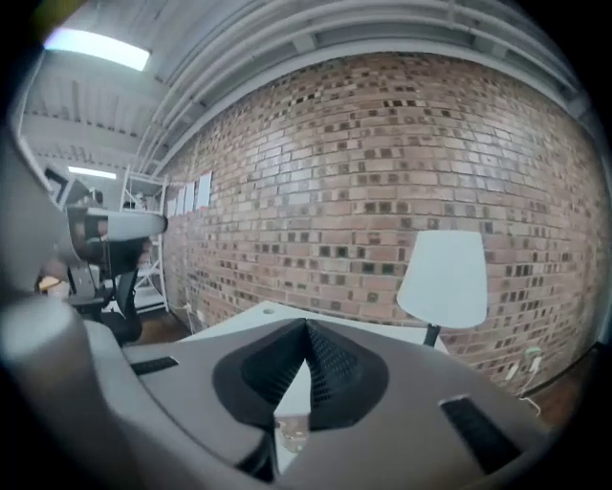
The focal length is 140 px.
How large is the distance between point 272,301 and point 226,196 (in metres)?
0.750

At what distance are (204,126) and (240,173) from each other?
45.58 inches

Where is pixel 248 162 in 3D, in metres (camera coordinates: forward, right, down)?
(0.809, -0.359, -0.507)

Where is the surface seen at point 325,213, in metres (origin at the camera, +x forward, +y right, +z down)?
(0.610, 0.091, -0.122)

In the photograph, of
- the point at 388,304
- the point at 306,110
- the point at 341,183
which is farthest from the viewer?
the point at 306,110

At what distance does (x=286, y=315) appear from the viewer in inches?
23.32

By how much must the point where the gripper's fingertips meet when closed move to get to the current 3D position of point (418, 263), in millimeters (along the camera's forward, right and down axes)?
(163, 261, -5)

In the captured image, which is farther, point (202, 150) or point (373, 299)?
point (202, 150)

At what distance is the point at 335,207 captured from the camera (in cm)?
59.1

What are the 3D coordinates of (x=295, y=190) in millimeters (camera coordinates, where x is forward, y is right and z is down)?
(671, -47, -248)

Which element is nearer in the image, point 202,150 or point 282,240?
point 282,240

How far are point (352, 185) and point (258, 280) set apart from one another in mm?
677

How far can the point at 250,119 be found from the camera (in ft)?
2.706

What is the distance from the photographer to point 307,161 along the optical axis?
0.643m

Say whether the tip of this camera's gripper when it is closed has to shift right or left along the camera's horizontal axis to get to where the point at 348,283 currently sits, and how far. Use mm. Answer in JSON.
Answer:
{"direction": "right", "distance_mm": 189}

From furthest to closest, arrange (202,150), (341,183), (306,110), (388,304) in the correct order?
(202,150) → (306,110) → (341,183) → (388,304)

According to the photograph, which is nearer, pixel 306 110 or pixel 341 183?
pixel 341 183

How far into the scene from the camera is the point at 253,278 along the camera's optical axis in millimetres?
781

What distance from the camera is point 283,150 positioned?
69.9cm

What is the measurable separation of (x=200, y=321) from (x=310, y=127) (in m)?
1.777

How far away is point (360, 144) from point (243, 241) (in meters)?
0.799

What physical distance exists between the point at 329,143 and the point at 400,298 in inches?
26.86

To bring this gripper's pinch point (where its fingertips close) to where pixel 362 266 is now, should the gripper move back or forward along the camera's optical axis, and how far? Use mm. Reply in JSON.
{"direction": "forward", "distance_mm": 437}

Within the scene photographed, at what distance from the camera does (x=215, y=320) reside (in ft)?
3.200

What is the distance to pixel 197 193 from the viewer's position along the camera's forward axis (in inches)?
42.42

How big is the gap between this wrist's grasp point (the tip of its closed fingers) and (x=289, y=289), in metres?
0.609

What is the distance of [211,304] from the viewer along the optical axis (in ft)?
3.238
